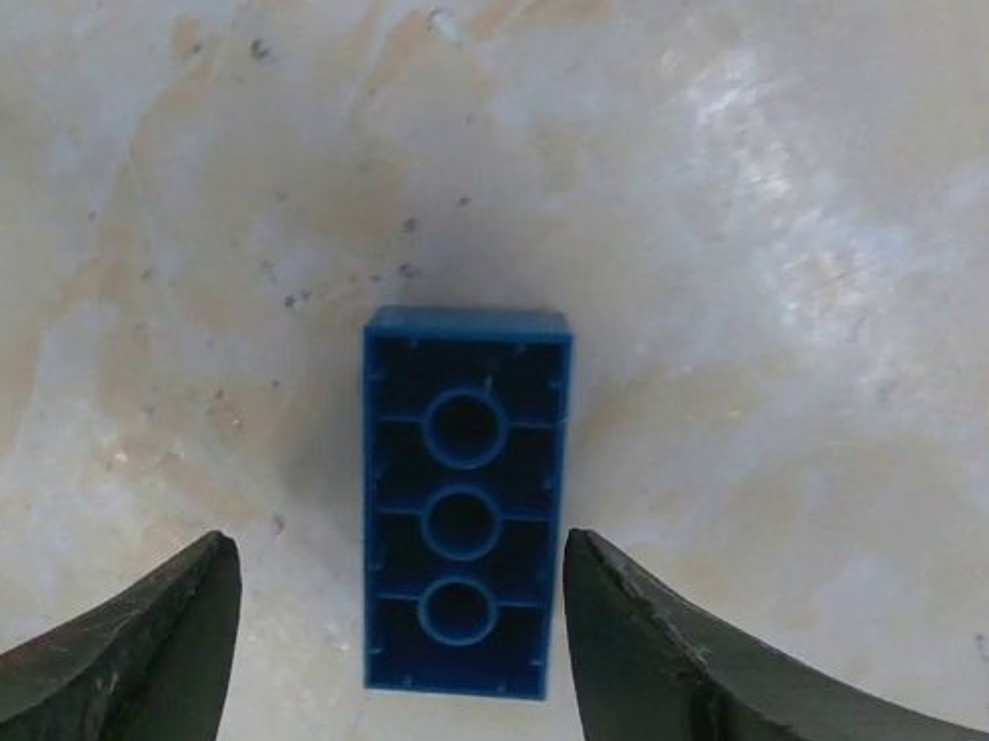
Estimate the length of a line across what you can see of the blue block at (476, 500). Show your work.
True span: about 3.1 cm
Endpoints: (365, 494), (558, 506)
Apparent span = sqrt((558 - 365)^2 + (506 - 494)^2) = 193 px
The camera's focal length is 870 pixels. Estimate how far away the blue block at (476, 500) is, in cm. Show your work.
Distance from the camera = focal length * true span / apparent span = 870 * 3.1 / 193 = 14.0 cm
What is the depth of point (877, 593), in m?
0.16
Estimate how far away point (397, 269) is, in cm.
14.9
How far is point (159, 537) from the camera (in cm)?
17.0
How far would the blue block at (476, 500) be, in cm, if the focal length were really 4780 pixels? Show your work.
Distance from the camera = focal length * true span / apparent span = 4780 * 3.1 / 193 = 76.8 cm
